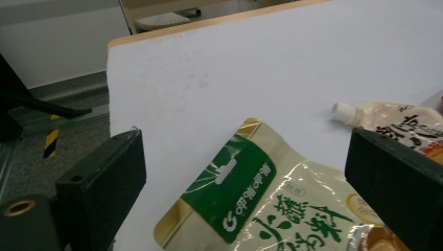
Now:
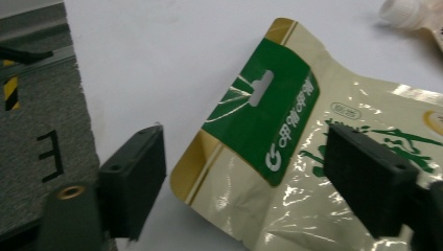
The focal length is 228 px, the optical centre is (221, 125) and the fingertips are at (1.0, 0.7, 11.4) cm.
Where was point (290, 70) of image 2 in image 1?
[251, 158]
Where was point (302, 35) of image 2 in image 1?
[266, 130]
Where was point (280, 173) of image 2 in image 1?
[235, 233]
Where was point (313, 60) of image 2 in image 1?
[273, 149]
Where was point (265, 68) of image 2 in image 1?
[231, 157]
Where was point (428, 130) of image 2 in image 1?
[347, 209]
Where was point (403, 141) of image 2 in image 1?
[327, 216]
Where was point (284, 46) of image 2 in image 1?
[249, 140]
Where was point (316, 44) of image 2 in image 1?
[276, 137]
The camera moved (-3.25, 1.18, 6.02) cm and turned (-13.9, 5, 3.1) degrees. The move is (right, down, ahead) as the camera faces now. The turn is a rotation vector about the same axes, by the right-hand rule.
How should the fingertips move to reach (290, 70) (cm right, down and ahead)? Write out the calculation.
Same point in image 1: (251, 158)
Lens distortion: small
With the camera's turn undone = (251, 158) rotated by (13.9, -5, -3.1) degrees = (231, 101)
Disparity in x = 231 − 290 = -59 px
Pixels from centre = 231 − 221 = 10 px
Depth = (focal length × move right − pixels from centre × move ahead) / disparity = (228 × (-3.25) − 10 × 6.02) / (-59) = (-741 − 60.2) / (-59) = -801.2 / (-59) = 13.6 cm
Right of the camera = (x − centre x) × depth / focal length = (290 − 221) × 13.6 / 228 = 4.1 cm
Down from the camera = (y − centre y) × depth / focal length = (70 − 125) × 13.6 / 228 = -3.3 cm
Offset = (right, down, depth) − fingertips = (4.1, -3.3, 13.6) − (1.0, 0.7, 11.4) = (3.1, -4.0, 2.2) cm
Would the fingertips close on that exact spot? no
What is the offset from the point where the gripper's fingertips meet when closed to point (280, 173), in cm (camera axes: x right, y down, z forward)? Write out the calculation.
Same point in image 1: (235, 233)
Lens distortion: small
With the camera's turn undone = (235, 233) rotated by (13.9, -5, -3.1) degrees = (219, 171)
Disparity in x = 219 − 280 = -61 px
Pixels from centre = 219 − 221 = -2 px
Depth = (focal length × move right − pixels from centre × move ahead) / disparity = (228 × (-3.25) − (-2) × 6.02) / (-61) = (-741 − (-12.04)) / (-61) = -728.96 / (-61) = 12.0 cm
Right of the camera = (x − centre x) × depth / focal length = (280 − 221) × 12.0 / 228 = 3.1 cm
Down from the camera = (y − centre y) × depth / focal length = (173 − 125) × 12.0 / 228 = 2.5 cm
Offset = (right, down, depth) − fingertips = (3.1, 2.5, 12.0) − (1.0, 0.7, 11.4) = (2.1, 1.8, 0.6) cm
Would the fingertips close on that exact spot? no
